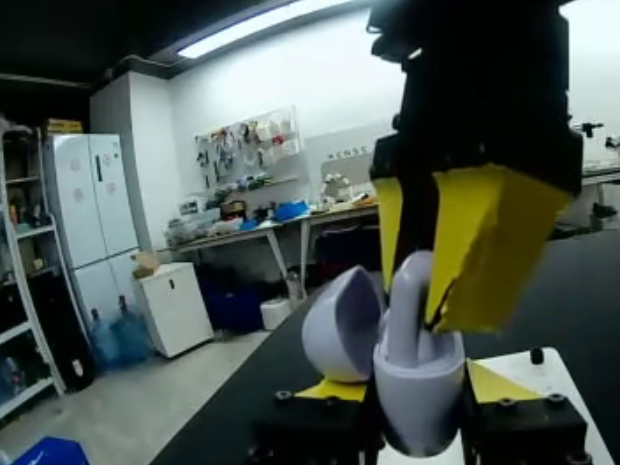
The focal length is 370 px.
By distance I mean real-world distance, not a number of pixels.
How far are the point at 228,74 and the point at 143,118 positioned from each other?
974mm

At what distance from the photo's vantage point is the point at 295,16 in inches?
110.49

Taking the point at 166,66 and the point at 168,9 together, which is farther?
the point at 166,66

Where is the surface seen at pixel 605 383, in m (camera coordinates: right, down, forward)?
(0.202, 0.115, 0.189)

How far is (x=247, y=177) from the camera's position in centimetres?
350.5

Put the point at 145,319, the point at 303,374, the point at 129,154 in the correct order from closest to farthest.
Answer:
1. the point at 303,374
2. the point at 145,319
3. the point at 129,154

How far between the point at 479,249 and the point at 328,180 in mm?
3152

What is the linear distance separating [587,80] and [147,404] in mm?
4003

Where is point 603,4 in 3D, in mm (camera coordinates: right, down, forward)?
(2392, -2089, 2042)

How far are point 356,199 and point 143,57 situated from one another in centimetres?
273.7

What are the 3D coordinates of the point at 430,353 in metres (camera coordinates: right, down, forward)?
(0.027, 0.029, 0.082)

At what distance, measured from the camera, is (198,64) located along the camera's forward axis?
363.4cm

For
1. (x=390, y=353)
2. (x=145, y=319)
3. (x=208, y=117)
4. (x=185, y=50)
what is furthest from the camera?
(x=208, y=117)

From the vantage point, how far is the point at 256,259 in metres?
3.341

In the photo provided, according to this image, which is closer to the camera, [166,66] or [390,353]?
[390,353]

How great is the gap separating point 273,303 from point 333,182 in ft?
3.750

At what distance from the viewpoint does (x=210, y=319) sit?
2.888 metres

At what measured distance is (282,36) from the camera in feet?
10.629

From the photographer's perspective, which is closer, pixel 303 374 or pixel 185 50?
pixel 303 374

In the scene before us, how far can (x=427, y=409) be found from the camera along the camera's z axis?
79mm

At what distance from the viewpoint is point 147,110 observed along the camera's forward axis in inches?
136.83

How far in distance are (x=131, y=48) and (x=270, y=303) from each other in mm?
2910

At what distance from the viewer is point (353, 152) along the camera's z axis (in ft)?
10.223
